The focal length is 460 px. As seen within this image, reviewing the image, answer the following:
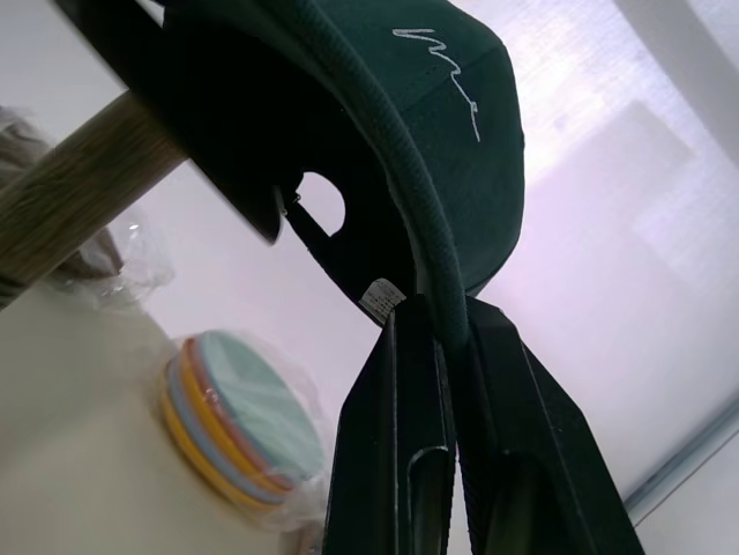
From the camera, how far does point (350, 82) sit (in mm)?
70

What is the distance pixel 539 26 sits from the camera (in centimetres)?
61.7

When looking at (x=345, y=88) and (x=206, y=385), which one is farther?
(x=206, y=385)

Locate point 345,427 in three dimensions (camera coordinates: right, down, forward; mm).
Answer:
(-3, 22, 65)

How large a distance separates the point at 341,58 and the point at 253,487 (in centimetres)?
39.3

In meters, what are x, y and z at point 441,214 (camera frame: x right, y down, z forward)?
(0.013, -0.010, 0.076)

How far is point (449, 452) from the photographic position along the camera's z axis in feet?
0.199

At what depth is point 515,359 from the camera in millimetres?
71

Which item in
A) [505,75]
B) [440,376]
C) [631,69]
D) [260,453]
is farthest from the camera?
[631,69]

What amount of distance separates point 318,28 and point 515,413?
0.064 m

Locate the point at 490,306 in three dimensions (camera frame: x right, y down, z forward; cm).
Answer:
(2.3, 0.5, 8.2)

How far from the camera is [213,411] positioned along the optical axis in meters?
0.385

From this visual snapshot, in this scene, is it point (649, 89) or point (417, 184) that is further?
point (649, 89)

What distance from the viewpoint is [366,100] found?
0.071 m

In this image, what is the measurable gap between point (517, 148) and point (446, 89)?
0.039 meters

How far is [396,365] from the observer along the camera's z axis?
0.071 m

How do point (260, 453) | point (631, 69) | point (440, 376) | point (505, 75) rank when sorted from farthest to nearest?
1. point (631, 69)
2. point (260, 453)
3. point (505, 75)
4. point (440, 376)

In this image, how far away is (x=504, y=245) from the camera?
14.5cm

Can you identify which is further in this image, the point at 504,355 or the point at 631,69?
the point at 631,69

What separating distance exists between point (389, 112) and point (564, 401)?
0.051m

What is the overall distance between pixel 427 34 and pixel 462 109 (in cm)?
2.5

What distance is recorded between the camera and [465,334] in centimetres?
7.7
